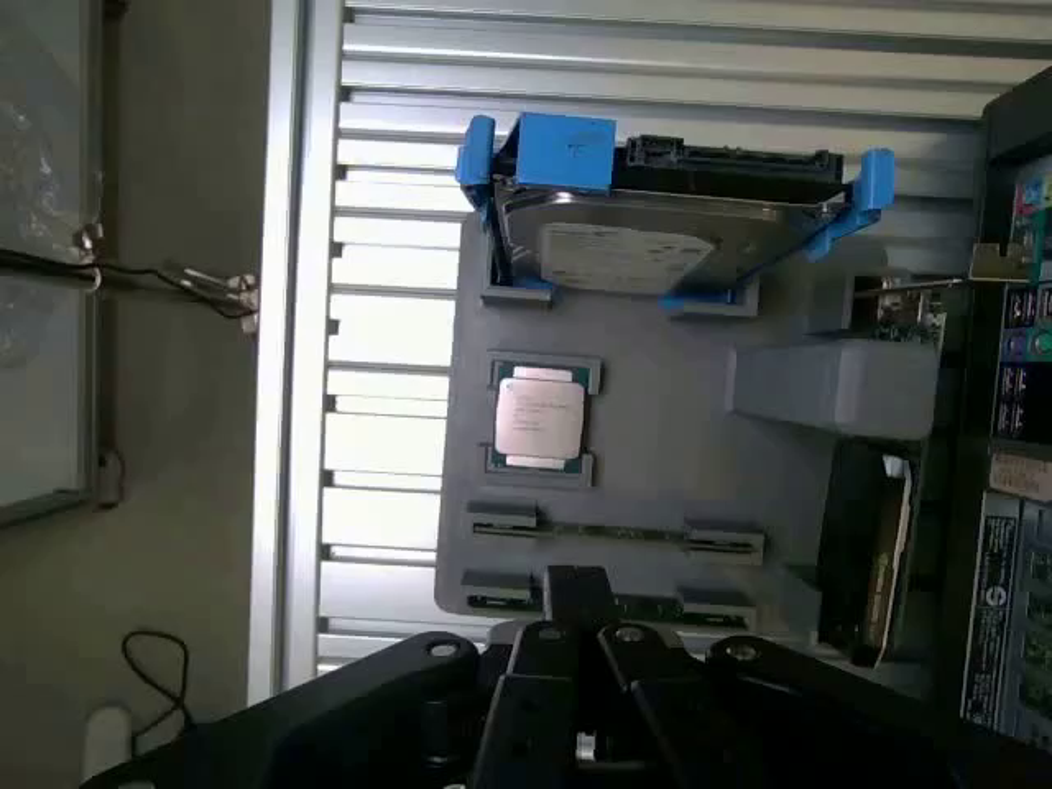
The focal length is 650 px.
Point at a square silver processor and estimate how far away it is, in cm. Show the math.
Location: (538, 428)
Edges: (535, 465), (543, 378)
Apparent size = sqrt((543 - 535)**2 + (465 - 378)**2) = 87 px
True size ~ 4.3 cm
Distance = focal length * true size / apparent size = 650 * 4.3 / 87 = 32.1 cm
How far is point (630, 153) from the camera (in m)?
0.18
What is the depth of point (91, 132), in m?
1.08
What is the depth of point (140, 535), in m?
1.19
